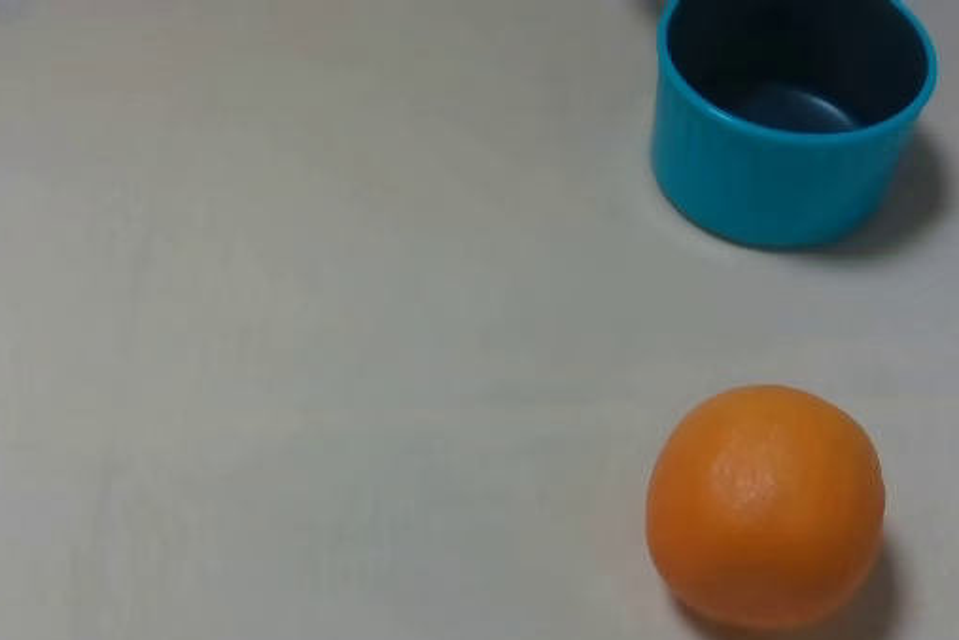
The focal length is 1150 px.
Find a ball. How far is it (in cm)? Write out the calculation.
Position in the image: (763, 504)
Opposite edges: (765, 387), (765, 631)
Apparent size = 631 - 387 = 244 px
Real size ≈ 7.8 cm
Distance = focal length * real size / apparent size = 1150 * 7.8 / 244 = 36.8 cm
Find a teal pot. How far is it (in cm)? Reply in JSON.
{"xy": [795, 114], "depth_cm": 50.3}
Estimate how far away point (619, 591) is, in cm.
39.6
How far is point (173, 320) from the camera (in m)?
0.457
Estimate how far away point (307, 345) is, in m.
0.452
